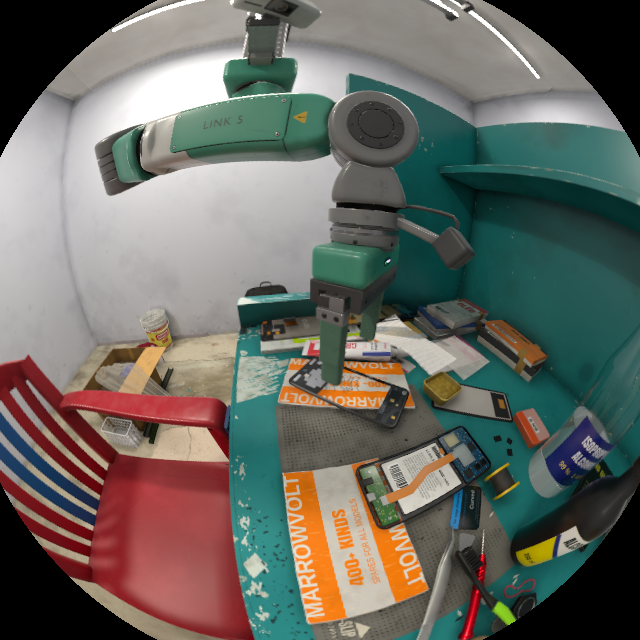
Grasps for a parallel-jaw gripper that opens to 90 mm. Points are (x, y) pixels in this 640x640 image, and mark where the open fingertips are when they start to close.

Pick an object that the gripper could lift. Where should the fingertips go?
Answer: [[419, 400], [466, 391]]

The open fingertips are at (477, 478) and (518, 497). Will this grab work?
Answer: No

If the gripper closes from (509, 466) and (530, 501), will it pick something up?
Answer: No

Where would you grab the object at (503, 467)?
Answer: [[484, 466], [506, 505]]

